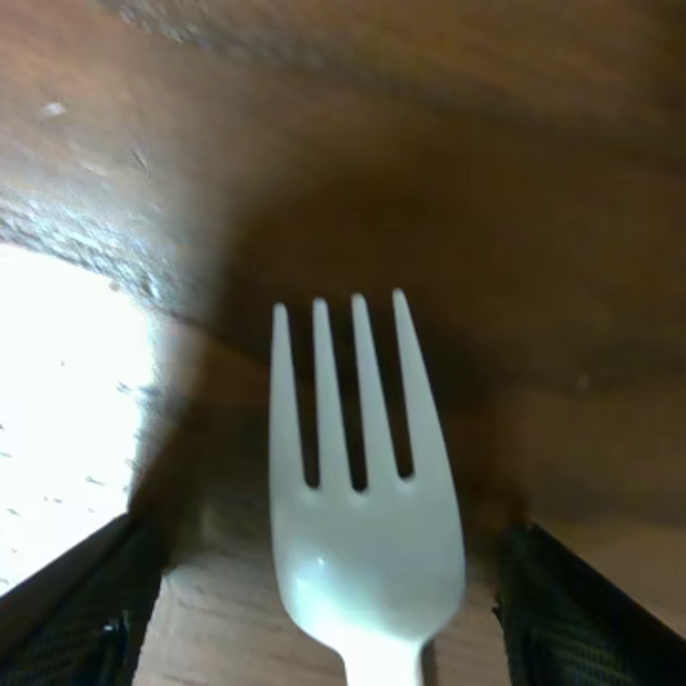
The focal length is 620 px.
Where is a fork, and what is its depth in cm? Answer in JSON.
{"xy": [370, 551], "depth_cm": 8.2}
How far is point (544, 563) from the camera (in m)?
0.079
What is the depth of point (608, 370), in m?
0.085
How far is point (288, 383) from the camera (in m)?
0.083
